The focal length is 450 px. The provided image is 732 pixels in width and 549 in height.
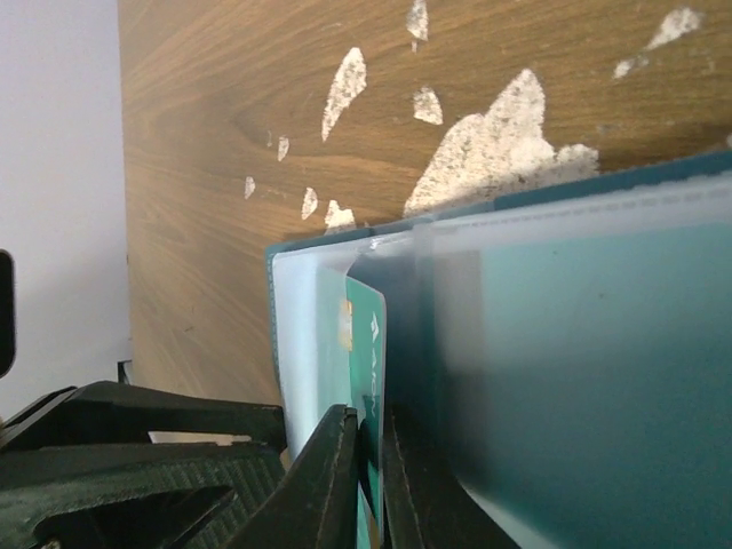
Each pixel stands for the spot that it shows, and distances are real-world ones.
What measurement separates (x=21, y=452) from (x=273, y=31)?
0.153 meters

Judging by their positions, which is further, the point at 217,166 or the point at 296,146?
the point at 217,166

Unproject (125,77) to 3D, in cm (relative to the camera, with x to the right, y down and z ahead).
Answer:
(-22.5, -18.5, 41.1)

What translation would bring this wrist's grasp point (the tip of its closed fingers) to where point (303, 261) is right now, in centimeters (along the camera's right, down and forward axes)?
(-2.1, -3.8, 4.6)

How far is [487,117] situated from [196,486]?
0.124m

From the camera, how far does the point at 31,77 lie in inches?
17.00

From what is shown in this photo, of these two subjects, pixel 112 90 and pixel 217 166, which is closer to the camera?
pixel 217 166

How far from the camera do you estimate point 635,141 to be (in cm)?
6.4

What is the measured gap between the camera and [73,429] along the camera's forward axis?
0.513 ft

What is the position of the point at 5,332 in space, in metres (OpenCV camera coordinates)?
(-0.121, 0.019, 0.147)

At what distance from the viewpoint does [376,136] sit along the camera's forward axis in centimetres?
11.3

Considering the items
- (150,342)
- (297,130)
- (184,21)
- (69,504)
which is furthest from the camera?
(150,342)

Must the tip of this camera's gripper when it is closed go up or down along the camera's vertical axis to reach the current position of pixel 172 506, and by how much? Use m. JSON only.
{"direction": "down", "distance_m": 0.044}

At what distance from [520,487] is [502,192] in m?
0.052

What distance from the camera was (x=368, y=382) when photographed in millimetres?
91

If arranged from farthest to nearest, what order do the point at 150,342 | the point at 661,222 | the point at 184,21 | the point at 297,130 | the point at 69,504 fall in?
1. the point at 150,342
2. the point at 184,21
3. the point at 297,130
4. the point at 69,504
5. the point at 661,222

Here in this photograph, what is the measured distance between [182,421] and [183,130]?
175mm

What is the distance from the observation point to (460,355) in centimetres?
8.4

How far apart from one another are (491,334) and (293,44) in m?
0.118

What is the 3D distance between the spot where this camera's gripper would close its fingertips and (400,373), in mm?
14

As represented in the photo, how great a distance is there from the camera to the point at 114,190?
1.599 ft

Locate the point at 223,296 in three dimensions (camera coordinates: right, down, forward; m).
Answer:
(-0.070, 0.010, 0.218)

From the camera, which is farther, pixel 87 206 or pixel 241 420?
pixel 87 206

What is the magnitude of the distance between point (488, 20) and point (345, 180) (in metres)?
0.055

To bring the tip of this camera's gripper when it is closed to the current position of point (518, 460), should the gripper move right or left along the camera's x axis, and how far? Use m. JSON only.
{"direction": "right", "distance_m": 0.025}

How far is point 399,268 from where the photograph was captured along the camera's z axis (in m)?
0.098

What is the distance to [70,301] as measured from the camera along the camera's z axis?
0.494 metres
